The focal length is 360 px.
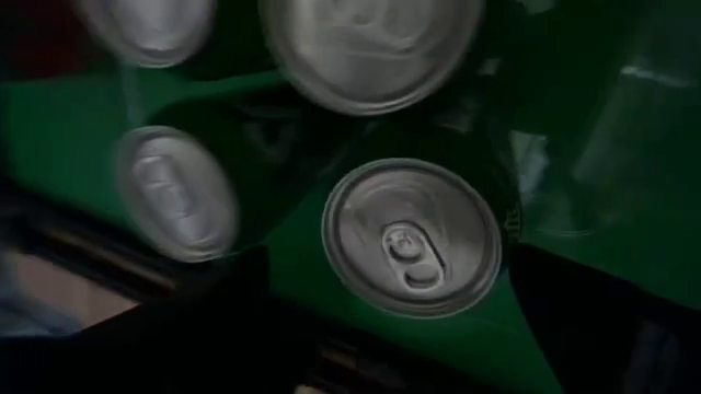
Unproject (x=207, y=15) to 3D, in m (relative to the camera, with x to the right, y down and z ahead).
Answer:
(-0.041, -0.053, 0.100)

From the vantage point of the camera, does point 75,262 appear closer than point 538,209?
No

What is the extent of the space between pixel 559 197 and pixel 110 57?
0.33 meters

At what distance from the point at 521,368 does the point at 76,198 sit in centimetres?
42.8

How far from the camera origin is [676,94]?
174mm

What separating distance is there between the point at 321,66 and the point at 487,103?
0.460 feet

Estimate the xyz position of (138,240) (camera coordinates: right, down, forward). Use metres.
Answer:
(-0.208, 0.039, 0.341)

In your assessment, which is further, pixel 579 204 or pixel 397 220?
pixel 579 204

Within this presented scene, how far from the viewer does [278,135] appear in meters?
0.14

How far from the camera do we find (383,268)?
0.364 feet

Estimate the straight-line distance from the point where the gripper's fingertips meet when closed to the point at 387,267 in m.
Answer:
0.002

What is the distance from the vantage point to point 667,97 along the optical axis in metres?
0.18

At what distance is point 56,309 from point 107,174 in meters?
0.23

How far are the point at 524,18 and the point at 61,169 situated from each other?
405 mm

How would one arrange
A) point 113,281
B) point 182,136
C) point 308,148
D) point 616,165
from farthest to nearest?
point 113,281, point 616,165, point 308,148, point 182,136

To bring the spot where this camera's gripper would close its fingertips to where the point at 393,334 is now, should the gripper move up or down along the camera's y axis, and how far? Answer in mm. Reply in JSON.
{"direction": "down", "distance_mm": 90}

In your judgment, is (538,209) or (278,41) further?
(538,209)

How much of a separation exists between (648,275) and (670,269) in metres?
0.01

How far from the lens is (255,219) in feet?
0.42

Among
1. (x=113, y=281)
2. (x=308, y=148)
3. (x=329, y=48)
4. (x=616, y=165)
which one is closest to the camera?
(x=329, y=48)

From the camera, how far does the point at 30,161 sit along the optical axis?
1.138 feet

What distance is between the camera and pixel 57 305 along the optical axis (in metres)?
0.42

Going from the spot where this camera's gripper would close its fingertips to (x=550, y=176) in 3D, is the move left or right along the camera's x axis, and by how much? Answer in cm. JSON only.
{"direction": "right", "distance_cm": 10.5}

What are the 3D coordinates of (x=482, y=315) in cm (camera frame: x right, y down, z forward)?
(9.4, 8.4, 25.6)

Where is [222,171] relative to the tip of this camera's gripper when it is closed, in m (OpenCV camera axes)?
(-0.053, -0.029, 0.006)

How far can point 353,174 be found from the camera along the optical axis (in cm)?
10.3

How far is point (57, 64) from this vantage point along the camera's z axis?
260mm
